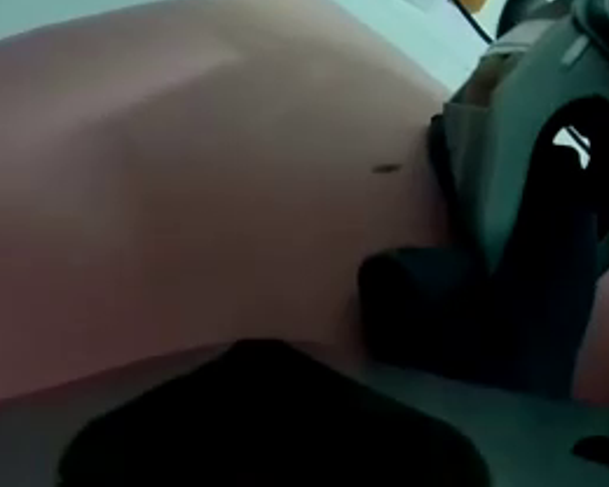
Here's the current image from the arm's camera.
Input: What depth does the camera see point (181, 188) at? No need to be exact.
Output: ~13 cm
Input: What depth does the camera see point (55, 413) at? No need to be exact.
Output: ~8 cm
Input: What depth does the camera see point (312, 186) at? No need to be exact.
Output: ~15 cm
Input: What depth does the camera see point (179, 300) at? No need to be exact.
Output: ~11 cm
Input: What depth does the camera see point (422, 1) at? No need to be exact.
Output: ~32 cm
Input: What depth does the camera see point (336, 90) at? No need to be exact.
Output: ~19 cm
